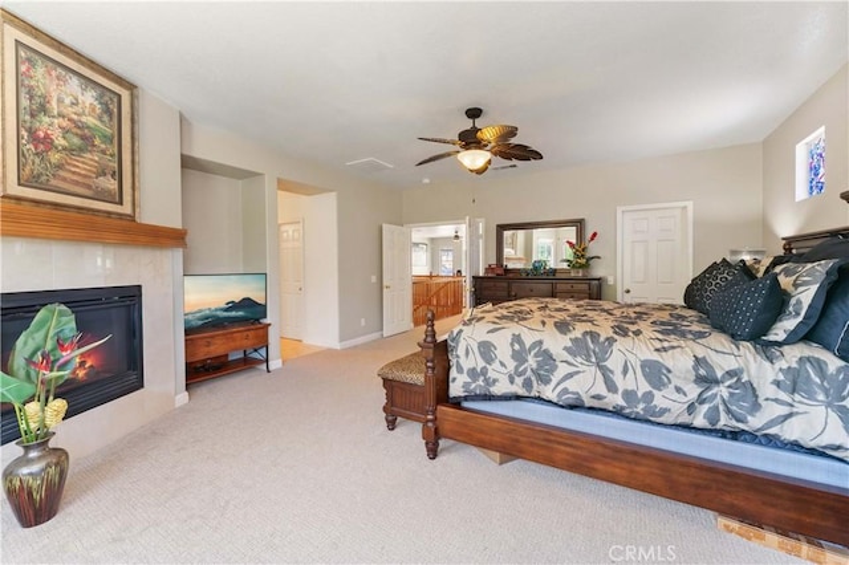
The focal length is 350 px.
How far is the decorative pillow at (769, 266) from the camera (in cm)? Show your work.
Edges: (745, 264), (794, 254)
Actual size ≈ 38.3 cm
Apparent size = sqrt((794 - 745)^2 + (264 - 254)^2) = 50 px
Depth = focal length * actual size / apparent size = 350 * 38.3 / 50 = 268.1 cm
